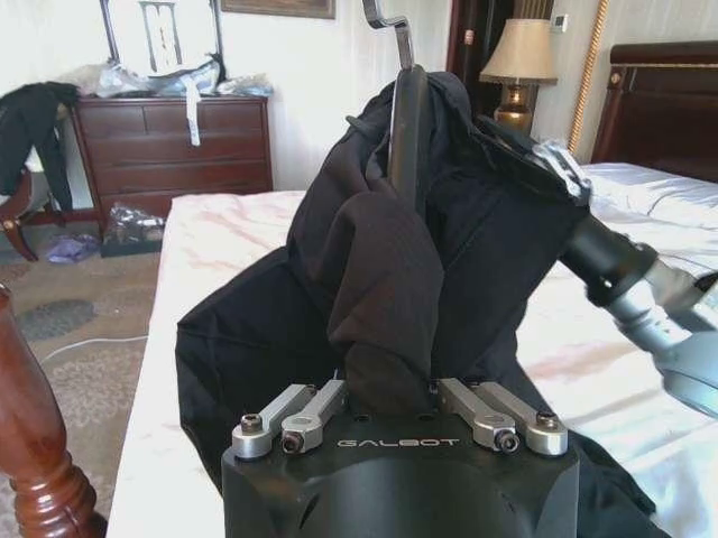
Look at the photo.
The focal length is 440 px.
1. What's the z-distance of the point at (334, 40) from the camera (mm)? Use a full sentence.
The point at (334, 40) sits 3393 millimeters from the camera.
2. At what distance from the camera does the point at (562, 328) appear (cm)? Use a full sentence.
The distance from the camera to the point at (562, 328) is 90.7 centimeters.
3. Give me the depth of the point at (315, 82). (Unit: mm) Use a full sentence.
The depth of the point at (315, 82) is 3477 millimeters.
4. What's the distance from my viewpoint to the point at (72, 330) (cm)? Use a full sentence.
Measured from the camera, the point at (72, 330) is 198.7 centimeters away.
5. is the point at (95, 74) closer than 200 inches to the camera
Yep
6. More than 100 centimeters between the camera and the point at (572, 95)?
Yep
